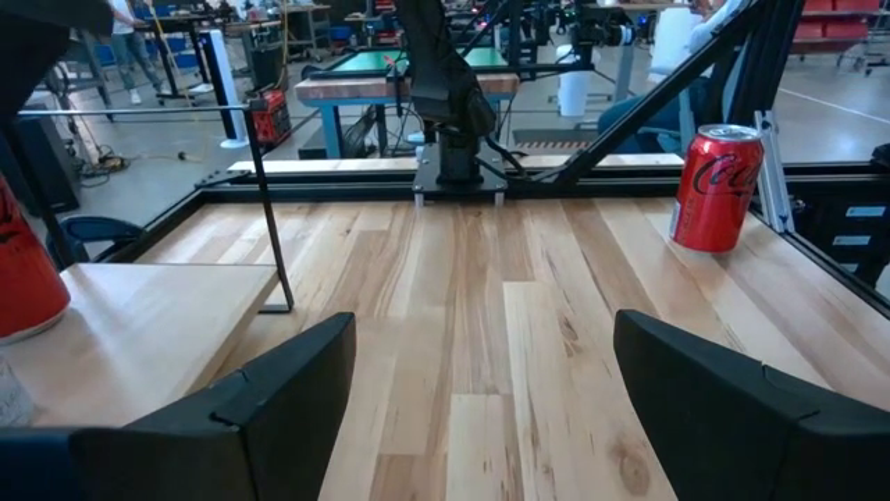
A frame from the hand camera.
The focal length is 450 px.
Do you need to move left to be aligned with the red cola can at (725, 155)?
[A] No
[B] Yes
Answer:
A
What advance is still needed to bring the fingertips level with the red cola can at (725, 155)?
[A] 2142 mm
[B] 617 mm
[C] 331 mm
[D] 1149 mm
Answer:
C
